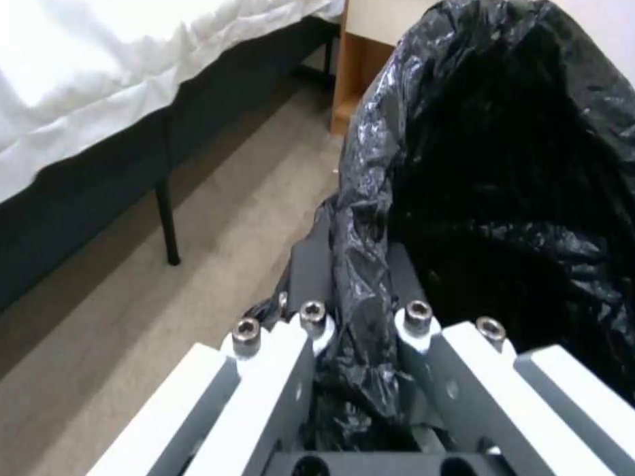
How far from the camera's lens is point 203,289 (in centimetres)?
73.0

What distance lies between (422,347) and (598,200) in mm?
138

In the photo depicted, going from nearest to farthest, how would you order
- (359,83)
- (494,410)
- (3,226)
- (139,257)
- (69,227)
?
(494,410), (3,226), (69,227), (139,257), (359,83)

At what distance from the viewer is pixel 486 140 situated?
175 millimetres

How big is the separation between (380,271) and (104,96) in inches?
17.73

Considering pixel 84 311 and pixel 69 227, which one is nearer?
pixel 69 227

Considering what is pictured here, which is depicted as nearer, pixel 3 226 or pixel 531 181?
pixel 531 181

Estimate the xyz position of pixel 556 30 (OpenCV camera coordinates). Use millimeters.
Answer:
(106, -69, 147)

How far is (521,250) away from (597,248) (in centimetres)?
3.3

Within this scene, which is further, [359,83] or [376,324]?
[359,83]

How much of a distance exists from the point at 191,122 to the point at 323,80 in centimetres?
96.6

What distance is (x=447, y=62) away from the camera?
0.14 m

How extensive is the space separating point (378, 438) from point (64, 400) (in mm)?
658

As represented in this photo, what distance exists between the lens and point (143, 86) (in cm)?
46.2

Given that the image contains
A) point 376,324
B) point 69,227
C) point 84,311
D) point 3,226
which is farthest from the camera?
point 84,311

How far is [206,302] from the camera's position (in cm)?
70.8

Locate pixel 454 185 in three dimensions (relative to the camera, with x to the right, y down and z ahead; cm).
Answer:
(7.8, -2.3, 19.0)

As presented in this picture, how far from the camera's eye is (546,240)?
0.18m

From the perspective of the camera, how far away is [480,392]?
72mm

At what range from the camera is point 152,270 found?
74.3 centimetres

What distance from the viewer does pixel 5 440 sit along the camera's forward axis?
50.5cm

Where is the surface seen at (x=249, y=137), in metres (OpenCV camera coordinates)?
(-0.237, -0.262, 1.153)

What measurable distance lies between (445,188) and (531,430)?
141mm
